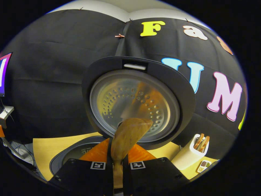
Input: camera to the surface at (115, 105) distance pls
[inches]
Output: The depth is 7.7 inches.
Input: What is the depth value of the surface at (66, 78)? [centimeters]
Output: About 65.4 centimeters.
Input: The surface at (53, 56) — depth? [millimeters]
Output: 464 millimeters.
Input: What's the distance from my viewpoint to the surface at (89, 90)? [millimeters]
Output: I'd say 190 millimeters.
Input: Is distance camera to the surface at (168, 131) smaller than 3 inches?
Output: no
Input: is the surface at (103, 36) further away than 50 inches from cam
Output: no
